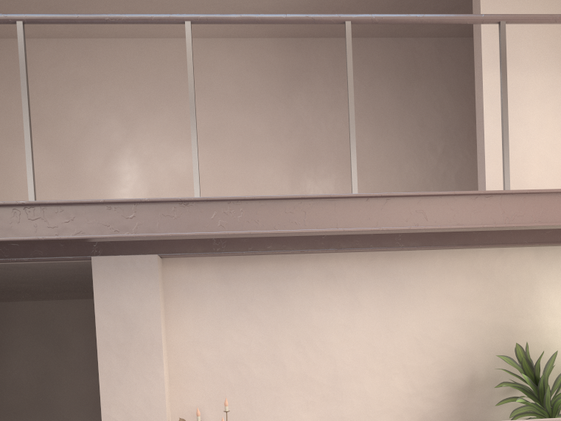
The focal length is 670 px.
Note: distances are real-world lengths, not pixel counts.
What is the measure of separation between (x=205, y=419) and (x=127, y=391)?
54 centimetres

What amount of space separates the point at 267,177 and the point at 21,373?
308 centimetres

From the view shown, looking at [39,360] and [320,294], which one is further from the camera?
[39,360]

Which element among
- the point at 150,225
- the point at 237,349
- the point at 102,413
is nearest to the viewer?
the point at 150,225

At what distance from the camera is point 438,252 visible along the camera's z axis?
177 inches

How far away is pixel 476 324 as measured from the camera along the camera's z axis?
14.5ft

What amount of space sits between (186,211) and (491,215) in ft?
5.58

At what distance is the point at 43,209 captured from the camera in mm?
3791

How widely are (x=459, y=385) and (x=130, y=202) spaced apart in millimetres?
2377

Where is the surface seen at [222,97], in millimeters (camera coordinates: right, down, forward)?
(-510, -972, 6612)

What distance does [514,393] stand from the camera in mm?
4317

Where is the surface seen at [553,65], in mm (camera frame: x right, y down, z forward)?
(1874, -969, 4901)

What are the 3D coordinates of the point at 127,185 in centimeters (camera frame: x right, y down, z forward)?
(-137, -20, 642)

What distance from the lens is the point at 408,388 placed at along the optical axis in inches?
170

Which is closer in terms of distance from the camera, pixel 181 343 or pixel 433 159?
pixel 181 343

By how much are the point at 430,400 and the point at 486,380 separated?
16.2 inches

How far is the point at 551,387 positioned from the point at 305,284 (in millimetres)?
1822

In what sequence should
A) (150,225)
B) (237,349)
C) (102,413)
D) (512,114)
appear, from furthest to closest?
(512,114) → (237,349) → (102,413) → (150,225)

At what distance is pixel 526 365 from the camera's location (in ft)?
13.0

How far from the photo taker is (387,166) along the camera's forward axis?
21.4 ft

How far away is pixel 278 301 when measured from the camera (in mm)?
4415

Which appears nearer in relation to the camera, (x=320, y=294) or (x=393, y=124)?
(x=320, y=294)

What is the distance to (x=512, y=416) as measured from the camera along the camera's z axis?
414cm
